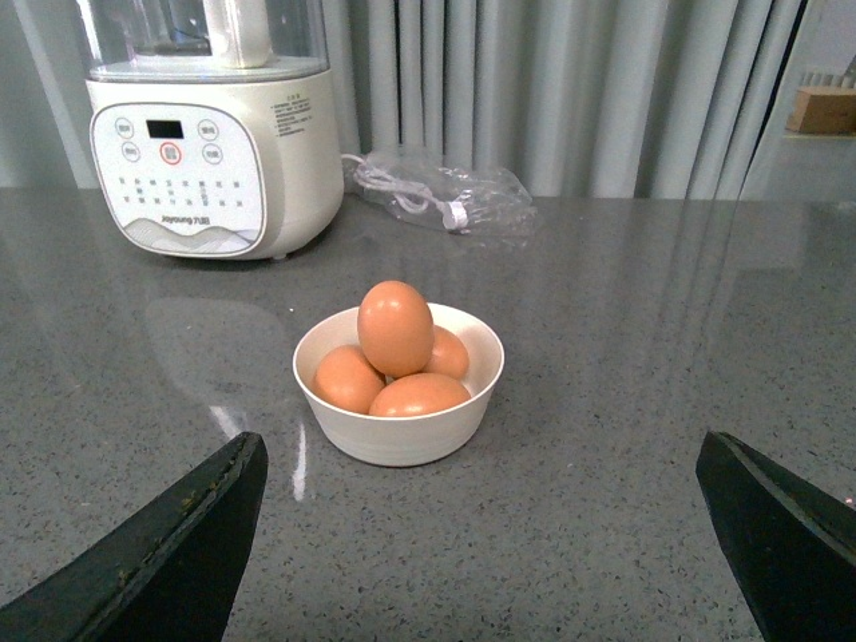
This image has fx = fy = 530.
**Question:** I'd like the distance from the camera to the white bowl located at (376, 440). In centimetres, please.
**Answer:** 27.1 centimetres

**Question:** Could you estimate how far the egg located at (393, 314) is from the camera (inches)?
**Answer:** 11.1 inches

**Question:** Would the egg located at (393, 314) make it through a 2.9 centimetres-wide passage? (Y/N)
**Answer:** N

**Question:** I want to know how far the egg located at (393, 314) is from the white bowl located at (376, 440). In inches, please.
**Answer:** 2.6 inches

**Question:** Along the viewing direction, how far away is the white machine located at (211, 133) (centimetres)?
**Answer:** 42.9 centimetres

